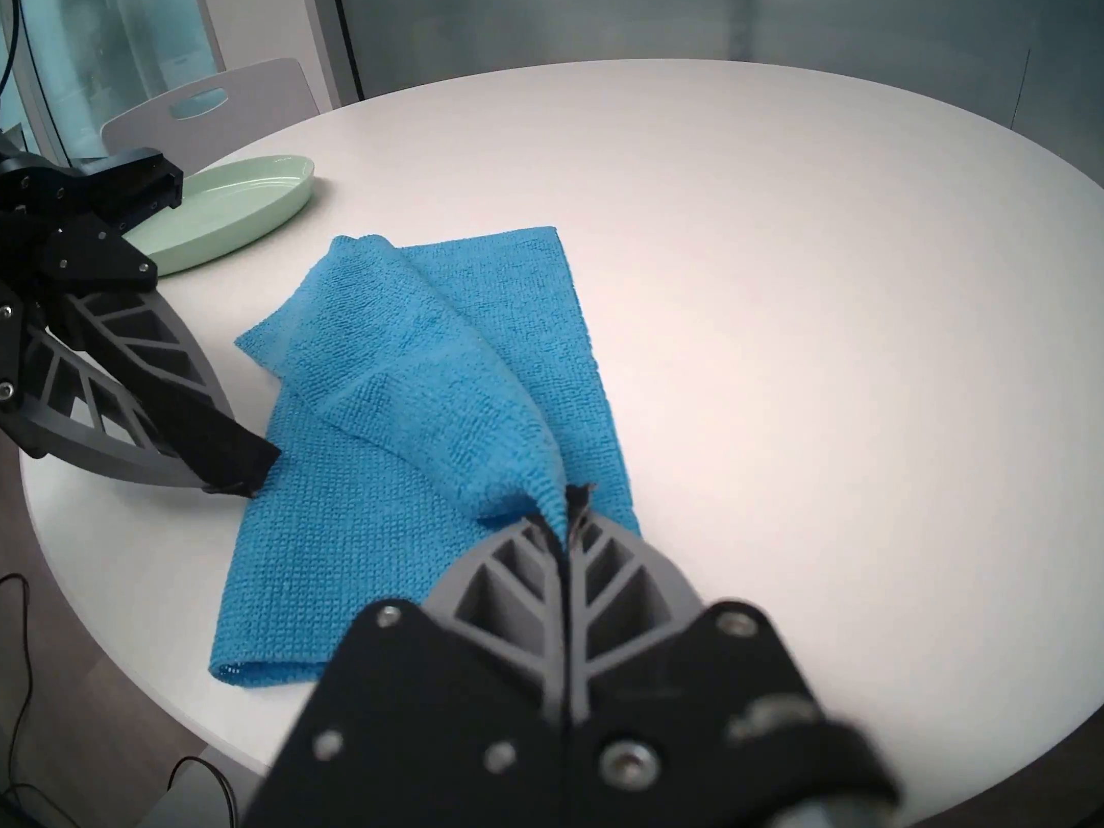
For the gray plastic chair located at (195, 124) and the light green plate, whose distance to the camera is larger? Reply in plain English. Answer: The gray plastic chair is further away.
